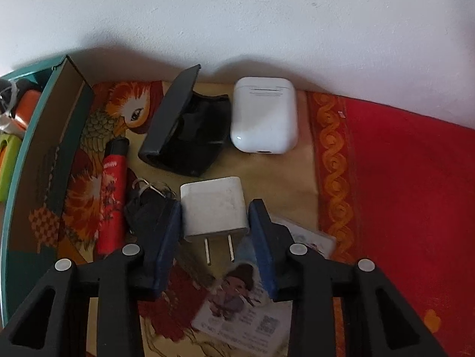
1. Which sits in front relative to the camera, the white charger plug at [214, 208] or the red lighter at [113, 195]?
The white charger plug, it seems.
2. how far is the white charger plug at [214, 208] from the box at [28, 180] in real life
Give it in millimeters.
Roughly 126 millimeters in a straight line.
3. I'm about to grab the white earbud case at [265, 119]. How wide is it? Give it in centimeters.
I'd say 4.4 centimeters.
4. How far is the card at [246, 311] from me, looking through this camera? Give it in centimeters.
It's about 11.0 centimeters away.
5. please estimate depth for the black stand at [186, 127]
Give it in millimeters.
It's about 163 millimeters away.
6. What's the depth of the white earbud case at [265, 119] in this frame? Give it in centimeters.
Looks like 14.6 centimeters.
